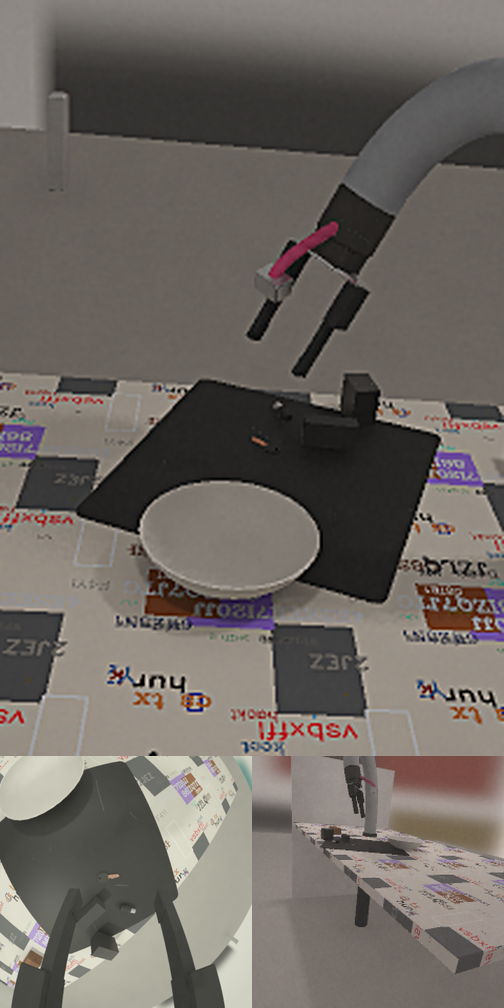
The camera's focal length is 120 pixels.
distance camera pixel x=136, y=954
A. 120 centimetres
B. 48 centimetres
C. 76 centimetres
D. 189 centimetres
A.

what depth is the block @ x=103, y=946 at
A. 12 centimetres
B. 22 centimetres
B.

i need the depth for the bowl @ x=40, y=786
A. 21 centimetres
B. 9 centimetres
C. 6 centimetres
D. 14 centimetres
D.

